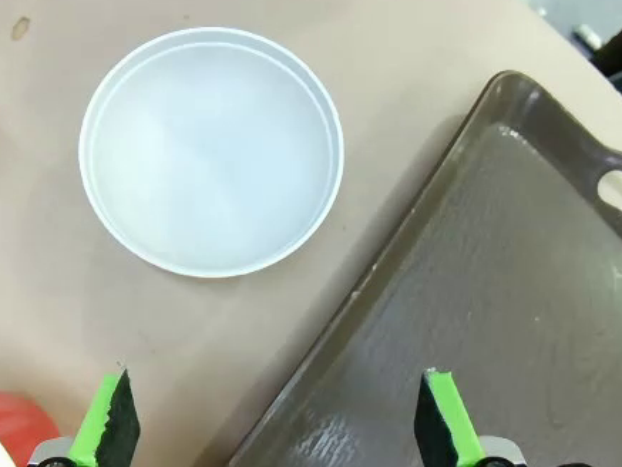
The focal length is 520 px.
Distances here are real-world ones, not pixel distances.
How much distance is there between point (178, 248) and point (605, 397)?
27.3 centimetres

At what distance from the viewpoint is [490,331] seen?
271mm

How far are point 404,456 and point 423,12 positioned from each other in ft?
0.858

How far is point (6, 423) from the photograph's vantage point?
156 millimetres

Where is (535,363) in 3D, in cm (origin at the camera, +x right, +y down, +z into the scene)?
(13.1, 7.4, 27.4)

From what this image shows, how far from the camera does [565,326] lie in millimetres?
282

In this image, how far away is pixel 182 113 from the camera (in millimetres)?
256

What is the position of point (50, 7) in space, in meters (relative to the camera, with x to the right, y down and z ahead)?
(-0.149, -0.133, 0.254)

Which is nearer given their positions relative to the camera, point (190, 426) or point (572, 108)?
point (190, 426)

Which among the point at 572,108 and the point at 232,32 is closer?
the point at 232,32

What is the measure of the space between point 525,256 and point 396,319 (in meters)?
0.090

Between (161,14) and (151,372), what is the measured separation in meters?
0.195

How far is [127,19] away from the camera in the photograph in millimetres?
263

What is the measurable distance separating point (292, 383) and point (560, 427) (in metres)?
0.175

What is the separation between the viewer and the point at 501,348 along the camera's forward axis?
271 mm

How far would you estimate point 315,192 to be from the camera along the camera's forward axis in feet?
0.769

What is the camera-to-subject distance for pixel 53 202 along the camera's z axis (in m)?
0.238

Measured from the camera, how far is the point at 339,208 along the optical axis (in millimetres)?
268

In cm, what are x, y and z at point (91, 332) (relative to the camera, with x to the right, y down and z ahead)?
(-10.5, 4.8, 23.1)

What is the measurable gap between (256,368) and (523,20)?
0.939 ft

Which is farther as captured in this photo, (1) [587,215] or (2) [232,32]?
(1) [587,215]
